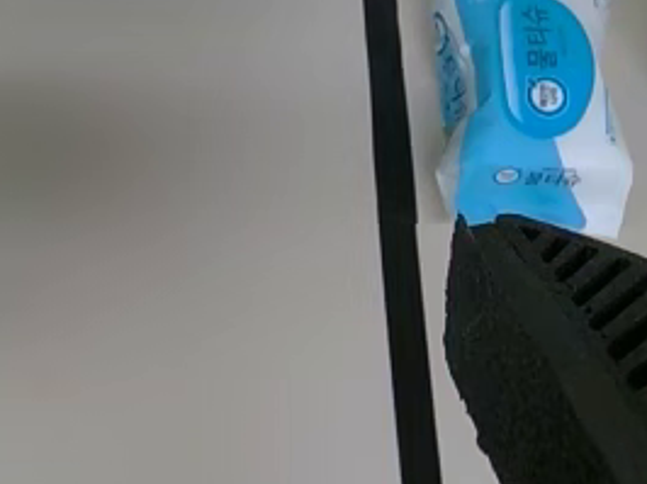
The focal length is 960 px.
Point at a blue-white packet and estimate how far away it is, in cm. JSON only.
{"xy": [536, 149], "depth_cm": 43.7}
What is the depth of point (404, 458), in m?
0.424
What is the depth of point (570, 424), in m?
0.081
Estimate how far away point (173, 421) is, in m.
0.429
